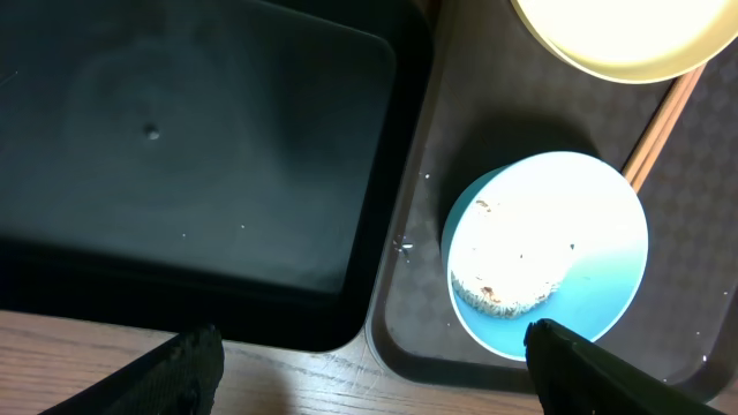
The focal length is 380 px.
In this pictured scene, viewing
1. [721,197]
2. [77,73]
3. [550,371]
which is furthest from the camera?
[721,197]

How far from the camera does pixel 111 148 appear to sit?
0.203 metres

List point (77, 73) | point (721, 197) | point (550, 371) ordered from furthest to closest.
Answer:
point (721, 197) > point (77, 73) > point (550, 371)

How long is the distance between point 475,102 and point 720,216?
0.211 metres

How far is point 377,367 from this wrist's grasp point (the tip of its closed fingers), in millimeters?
179

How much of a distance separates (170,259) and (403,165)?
0.483 ft

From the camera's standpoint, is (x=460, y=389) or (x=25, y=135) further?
(x=460, y=389)

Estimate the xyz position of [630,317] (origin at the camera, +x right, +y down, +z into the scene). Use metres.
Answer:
(0.194, 0.082, 0.279)

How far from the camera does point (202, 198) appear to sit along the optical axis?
21.6 cm

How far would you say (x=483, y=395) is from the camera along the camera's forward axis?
0.275 metres

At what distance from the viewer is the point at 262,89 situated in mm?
210

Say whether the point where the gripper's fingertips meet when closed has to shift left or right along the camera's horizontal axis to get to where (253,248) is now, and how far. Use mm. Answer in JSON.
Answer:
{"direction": "left", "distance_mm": 71}

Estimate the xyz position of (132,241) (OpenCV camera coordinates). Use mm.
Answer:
(-138, 19, 214)

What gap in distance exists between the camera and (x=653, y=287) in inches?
10.89

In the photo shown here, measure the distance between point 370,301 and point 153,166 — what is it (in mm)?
143

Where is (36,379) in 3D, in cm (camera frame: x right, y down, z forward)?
(-20.2, 10.3, 22.4)

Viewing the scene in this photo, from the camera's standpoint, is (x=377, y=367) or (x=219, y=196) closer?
(x=219, y=196)

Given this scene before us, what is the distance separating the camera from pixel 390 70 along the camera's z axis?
218 millimetres

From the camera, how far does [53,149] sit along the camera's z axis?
199 mm

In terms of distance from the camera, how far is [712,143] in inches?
10.28

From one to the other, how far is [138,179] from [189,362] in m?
0.162

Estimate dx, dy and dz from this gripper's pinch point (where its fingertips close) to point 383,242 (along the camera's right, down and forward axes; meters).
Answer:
(0.008, -0.014, 0.125)

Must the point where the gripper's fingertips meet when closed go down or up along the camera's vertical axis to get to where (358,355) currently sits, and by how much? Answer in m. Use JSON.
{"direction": "down", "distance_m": 0.066}

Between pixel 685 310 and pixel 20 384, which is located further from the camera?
pixel 685 310

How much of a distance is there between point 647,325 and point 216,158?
0.329 metres

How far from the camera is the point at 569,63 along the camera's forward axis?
0.234 metres

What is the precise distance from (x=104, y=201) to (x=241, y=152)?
0.080 meters
